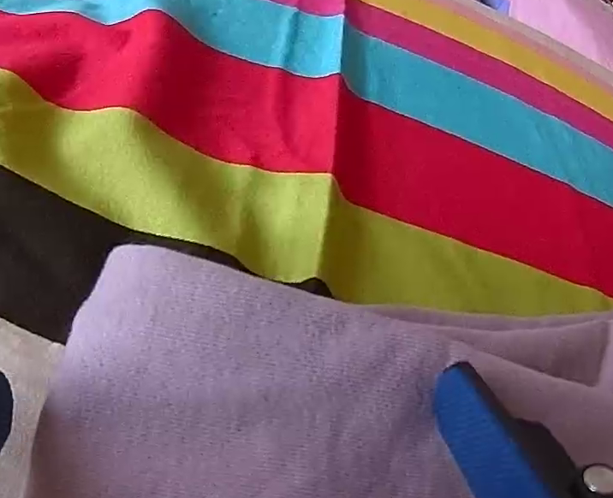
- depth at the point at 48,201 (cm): 14.7
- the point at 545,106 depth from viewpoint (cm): 30.4
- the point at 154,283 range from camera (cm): 11.3
